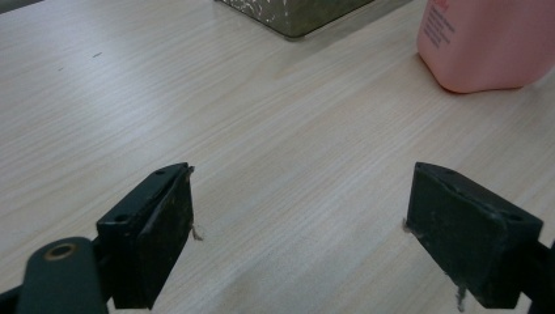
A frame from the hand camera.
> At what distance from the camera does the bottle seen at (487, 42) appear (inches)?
6.3
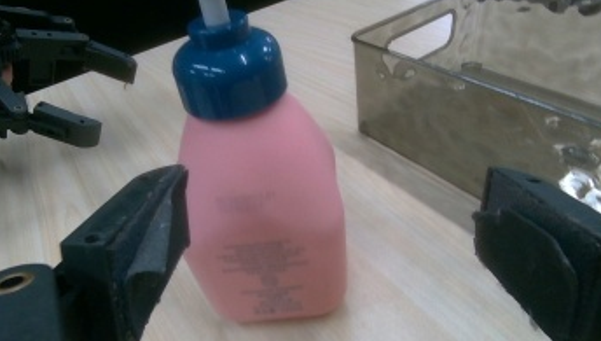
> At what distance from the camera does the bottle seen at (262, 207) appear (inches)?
5.4
